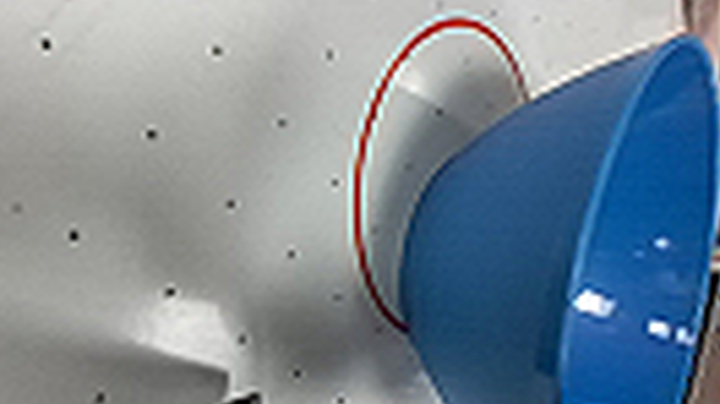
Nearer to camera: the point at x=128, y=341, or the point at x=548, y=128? point at x=128, y=341
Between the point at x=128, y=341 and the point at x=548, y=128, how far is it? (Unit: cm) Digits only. 11.4
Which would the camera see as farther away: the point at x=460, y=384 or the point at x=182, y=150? point at x=460, y=384
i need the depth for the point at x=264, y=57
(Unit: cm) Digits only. 12.1
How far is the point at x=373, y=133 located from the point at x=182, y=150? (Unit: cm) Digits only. 6.4
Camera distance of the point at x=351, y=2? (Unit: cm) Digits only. 14.0
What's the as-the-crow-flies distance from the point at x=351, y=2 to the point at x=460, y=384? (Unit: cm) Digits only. 11.2
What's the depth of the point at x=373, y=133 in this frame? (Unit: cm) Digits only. 15.4
